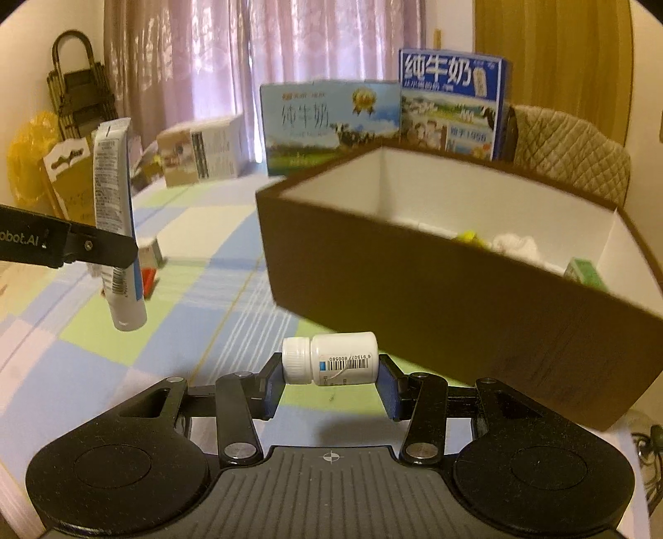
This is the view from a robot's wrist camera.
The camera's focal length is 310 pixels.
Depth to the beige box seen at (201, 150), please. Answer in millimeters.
approximately 589 mm
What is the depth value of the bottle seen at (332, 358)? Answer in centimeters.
approximately 13.1 cm
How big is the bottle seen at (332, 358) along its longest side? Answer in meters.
approximately 0.042 m
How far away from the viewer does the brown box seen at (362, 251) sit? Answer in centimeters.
approximately 21.0 cm
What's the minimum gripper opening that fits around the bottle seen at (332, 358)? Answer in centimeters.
approximately 2.3 cm
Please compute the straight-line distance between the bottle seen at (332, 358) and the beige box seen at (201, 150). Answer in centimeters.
approximately 62.9 cm
